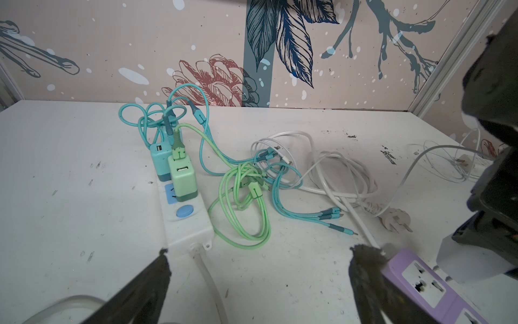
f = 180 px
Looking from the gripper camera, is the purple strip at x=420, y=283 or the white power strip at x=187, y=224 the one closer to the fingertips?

the white power strip

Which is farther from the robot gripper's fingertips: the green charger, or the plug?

the plug

